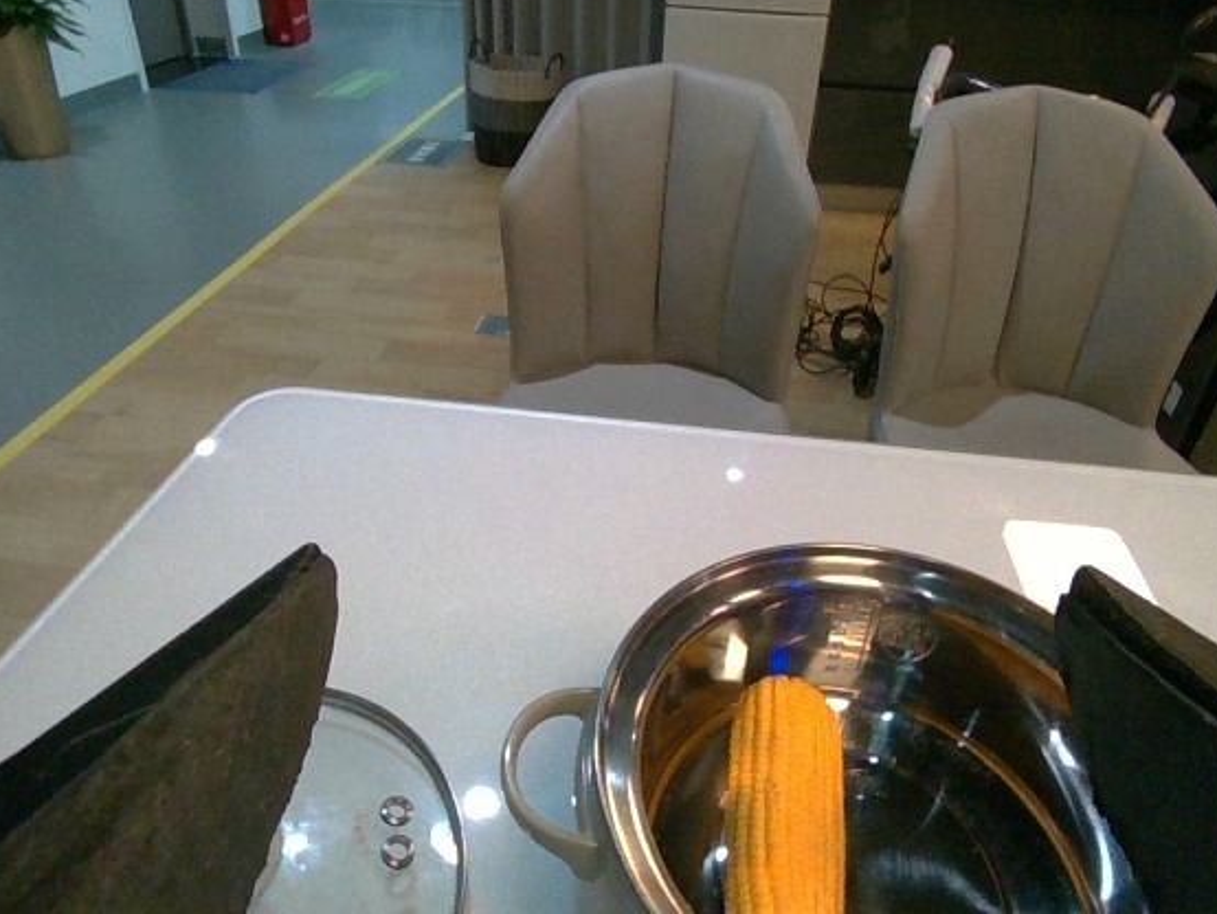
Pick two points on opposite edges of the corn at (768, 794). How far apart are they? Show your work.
Real size ≈ 5.0 cm
Opposite edges: (723, 794), (844, 794)
Size in pixels = 844 - 723 = 121 px
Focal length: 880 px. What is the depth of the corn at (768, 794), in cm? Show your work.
Distance from the camera = focal length × real size / size in pixels = 880 × 5.0 / 121 = 36.4 cm
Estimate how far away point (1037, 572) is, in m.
0.65
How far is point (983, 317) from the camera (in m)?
1.34
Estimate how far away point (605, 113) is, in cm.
134.3
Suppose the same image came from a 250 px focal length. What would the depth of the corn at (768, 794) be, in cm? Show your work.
Distance from the camera = focal length × real size / size in pixels = 250 × 5.0 / 121 = 10.3 cm
